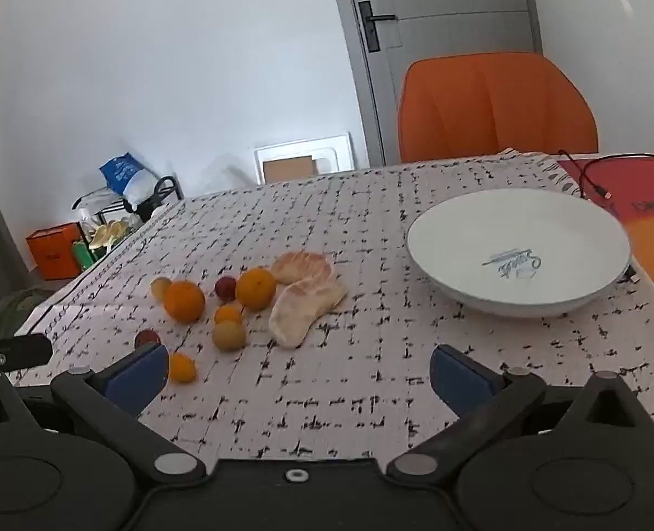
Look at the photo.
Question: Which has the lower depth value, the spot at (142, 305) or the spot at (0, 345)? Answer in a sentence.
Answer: Between the spot at (142, 305) and the spot at (0, 345), the one that comes first in depth is the spot at (0, 345).

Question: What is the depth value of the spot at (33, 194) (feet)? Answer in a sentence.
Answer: Seen from the camera, the spot at (33, 194) lies at a depth of 7 feet.

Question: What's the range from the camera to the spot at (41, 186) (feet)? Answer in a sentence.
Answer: The distance between the camera and the spot at (41, 186) comes out to 7 feet.

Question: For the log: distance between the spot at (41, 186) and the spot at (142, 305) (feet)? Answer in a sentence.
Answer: In the real scene, the spot at (41, 186) and the spot at (142, 305) are separated by 8 feet, point to point.

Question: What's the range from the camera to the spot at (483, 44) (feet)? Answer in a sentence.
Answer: Along the camera's viewing axis, the spot at (483, 44) is 5 feet out.

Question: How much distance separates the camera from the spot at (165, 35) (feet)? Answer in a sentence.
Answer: The spot at (165, 35) has a depth from the camera of 5 feet.

